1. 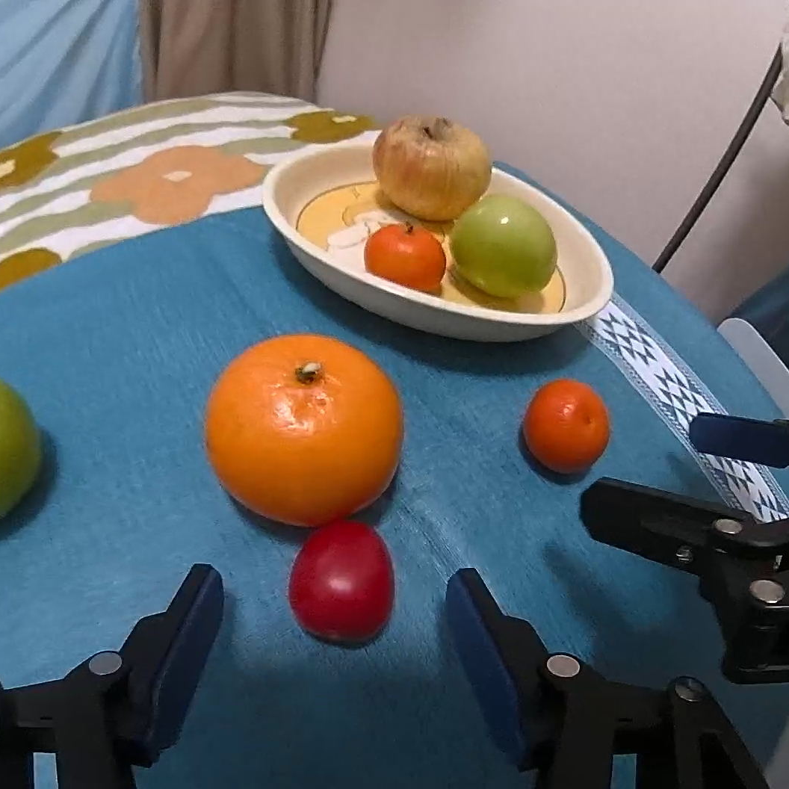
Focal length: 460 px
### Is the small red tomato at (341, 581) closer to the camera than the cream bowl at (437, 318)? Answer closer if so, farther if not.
closer

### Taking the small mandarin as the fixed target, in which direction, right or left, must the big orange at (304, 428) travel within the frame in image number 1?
right

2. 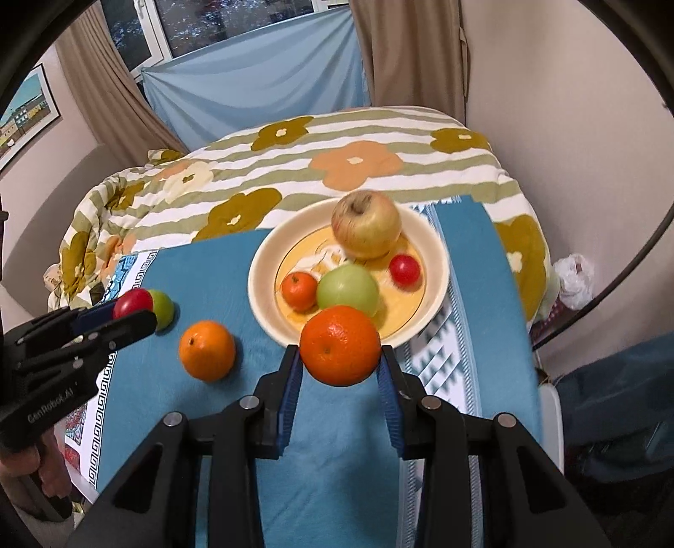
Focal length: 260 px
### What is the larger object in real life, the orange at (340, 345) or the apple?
the apple

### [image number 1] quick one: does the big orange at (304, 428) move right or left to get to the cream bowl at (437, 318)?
right

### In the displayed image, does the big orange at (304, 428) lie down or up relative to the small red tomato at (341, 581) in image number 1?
up

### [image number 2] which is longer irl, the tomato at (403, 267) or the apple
the apple

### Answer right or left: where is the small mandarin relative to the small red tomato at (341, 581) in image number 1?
right

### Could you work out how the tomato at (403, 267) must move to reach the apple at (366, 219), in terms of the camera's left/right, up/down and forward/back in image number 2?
left by 1.4 inches; up by 1.7 inches; back by 0.2 inches

